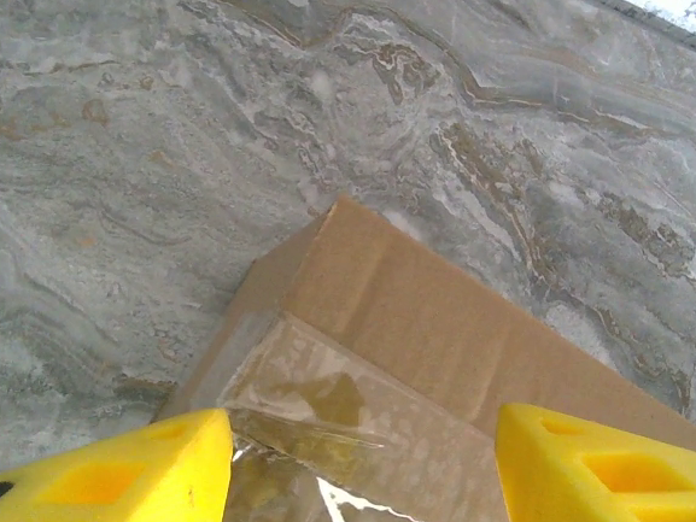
distance from camera to pixel x=672, y=300 - 16.3 inches
camera-nearest of pixel x=144, y=282 and pixel x=390, y=183 - pixel x=144, y=282
pixel x=128, y=15 z distance from camera - 11.1 inches
